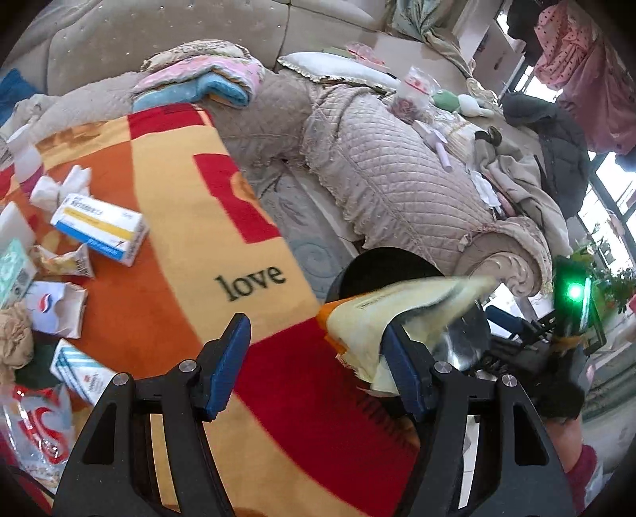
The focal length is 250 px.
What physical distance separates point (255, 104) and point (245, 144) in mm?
184

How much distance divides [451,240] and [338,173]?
0.530 meters

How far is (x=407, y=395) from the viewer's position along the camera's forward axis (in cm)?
7.4

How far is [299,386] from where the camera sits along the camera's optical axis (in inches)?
6.29

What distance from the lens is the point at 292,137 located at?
101.6cm

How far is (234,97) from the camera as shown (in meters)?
0.694

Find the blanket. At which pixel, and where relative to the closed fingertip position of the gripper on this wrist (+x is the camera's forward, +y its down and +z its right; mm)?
[179, 223], offset (74, -70, -127)

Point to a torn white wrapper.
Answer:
(56, 308)

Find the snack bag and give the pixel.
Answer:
(368,323)

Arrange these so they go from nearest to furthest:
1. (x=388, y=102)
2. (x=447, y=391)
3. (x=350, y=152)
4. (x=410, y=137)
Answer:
(x=447, y=391) < (x=410, y=137) < (x=350, y=152) < (x=388, y=102)

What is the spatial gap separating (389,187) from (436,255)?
0.874ft

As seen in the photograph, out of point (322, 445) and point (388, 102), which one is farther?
point (388, 102)

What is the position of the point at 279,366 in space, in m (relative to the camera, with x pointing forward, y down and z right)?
(0.165, 0.076, -0.025)

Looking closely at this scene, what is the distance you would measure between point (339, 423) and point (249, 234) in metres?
0.181

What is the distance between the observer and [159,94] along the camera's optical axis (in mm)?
563

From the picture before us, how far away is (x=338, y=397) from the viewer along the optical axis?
0.540 ft

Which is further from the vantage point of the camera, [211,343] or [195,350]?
[195,350]

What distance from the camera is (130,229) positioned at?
0.509 ft

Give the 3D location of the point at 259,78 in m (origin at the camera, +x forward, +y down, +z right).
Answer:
(0.742, -0.707, -0.215)

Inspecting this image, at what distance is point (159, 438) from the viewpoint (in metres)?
0.105
